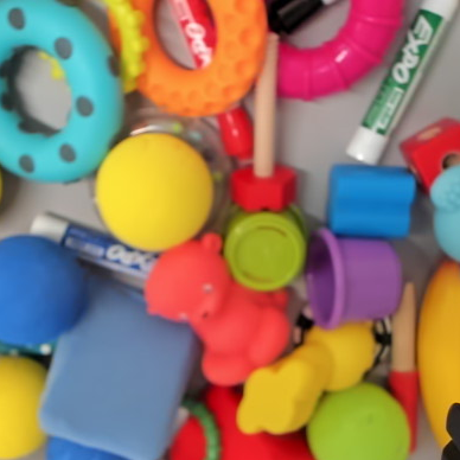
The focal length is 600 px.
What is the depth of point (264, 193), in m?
0.327
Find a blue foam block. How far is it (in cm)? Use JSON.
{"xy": [120, 371], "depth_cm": 34.2}
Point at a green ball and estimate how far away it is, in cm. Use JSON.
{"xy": [357, 433], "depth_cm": 34.5}
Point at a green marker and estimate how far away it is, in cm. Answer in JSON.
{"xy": [436, 12], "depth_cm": 30.8}
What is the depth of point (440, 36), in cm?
31.4
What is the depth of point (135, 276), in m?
0.373
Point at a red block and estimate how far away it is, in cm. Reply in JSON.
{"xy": [445, 144], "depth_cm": 31.5}
